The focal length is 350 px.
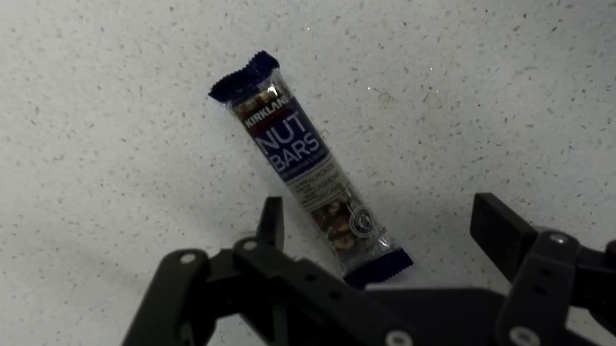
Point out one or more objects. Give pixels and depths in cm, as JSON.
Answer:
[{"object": "nut bar", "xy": [308, 168], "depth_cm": 21.6}]

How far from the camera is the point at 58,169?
9.71 inches

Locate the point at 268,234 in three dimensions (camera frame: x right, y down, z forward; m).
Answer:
(-0.015, 0.022, 0.127)

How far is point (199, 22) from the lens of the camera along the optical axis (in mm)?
217

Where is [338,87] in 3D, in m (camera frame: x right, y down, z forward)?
(0.017, -0.054, 0.223)

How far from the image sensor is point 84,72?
0.748 ft

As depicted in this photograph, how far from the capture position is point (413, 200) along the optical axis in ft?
0.788

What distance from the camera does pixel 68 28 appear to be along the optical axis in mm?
221

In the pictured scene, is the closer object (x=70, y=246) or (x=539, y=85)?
(x=539, y=85)

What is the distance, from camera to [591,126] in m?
0.221

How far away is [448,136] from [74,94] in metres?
0.246

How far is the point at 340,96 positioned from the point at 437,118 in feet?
0.208

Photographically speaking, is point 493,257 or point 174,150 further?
point 174,150

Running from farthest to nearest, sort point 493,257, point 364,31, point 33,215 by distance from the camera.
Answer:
point 33,215 > point 364,31 > point 493,257

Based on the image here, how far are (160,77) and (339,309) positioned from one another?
0.200 meters

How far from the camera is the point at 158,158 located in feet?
0.789

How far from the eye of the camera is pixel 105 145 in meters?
0.240
